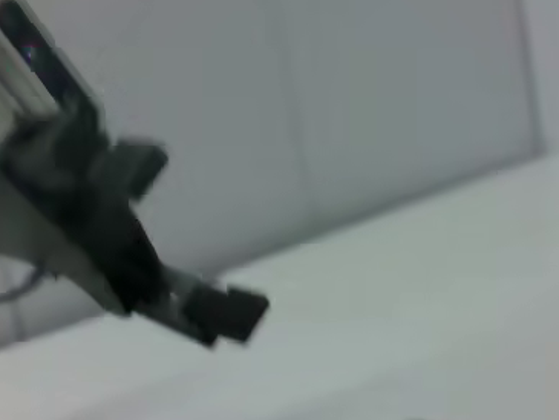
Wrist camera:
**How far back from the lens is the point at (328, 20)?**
1.153 m.

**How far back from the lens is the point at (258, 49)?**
1.102 m.

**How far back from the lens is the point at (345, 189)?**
1.189 m.

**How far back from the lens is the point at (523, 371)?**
0.633 m.

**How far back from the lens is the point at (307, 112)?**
1.147 m.

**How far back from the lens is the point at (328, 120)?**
1.165 m.

